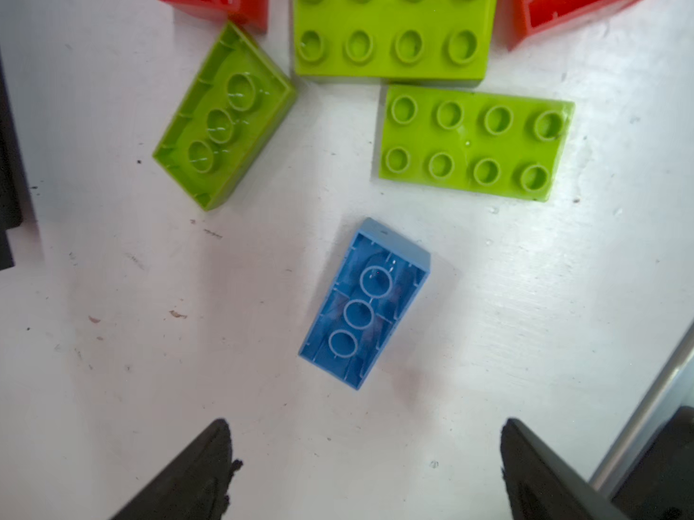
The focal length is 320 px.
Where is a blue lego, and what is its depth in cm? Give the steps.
Pixel: (384, 271)
Edges: (332, 285), (397, 323)
Span in pixels = √((397 - 332)² + (323 - 285)²) = 75 px
Physical span ≈ 3.0 cm
Distance = focal length × physical span / span in pixels = 320 × 3.0 / 75 = 12.8 cm
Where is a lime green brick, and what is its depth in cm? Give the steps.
Pixel: (371, 29)
Edges: (294, 30), (491, 30)
Span in pixels = 491 - 294 = 197 px
Physical span ≈ 6.3 cm
Distance = focal length × physical span / span in pixels = 320 × 6.3 / 197 = 10.2 cm
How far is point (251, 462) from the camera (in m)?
0.211
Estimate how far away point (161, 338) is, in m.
0.191
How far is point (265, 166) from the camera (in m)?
0.143
